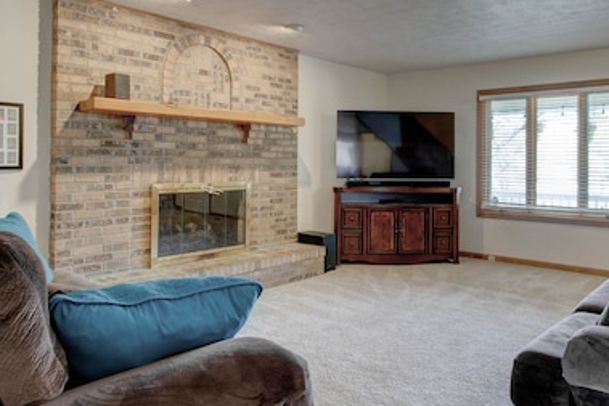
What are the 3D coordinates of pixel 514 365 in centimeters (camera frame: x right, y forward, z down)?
(72, 162, 55)

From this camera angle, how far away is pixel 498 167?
5.55 meters

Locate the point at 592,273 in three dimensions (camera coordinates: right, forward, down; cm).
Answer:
(300, 480, 74)

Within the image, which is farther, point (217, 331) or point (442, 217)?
point (442, 217)

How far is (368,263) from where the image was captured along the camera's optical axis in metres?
5.57

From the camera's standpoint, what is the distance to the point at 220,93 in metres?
4.69

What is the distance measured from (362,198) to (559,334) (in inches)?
169

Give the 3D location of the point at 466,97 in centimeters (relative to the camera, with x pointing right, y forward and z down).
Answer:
(202, 573, -132)

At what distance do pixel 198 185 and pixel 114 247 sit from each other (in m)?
0.87

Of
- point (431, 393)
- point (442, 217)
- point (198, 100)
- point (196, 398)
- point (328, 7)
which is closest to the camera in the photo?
point (196, 398)

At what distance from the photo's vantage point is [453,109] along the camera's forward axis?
5859 millimetres

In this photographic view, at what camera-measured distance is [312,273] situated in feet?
16.6

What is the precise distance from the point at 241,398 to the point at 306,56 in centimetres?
477

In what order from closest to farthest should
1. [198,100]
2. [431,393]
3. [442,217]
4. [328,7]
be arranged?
1. [431,393]
2. [328,7]
3. [198,100]
4. [442,217]

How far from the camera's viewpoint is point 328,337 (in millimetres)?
3311

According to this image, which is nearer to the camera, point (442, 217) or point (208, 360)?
point (208, 360)

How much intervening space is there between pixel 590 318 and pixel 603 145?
11.5ft

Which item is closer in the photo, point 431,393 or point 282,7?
point 431,393

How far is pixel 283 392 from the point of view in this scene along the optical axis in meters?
1.27

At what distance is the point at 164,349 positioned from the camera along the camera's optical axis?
128 cm

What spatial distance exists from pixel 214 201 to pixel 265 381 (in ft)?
11.7

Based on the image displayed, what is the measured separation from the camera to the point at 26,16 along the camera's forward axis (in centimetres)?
366

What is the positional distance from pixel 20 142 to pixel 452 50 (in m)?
3.96
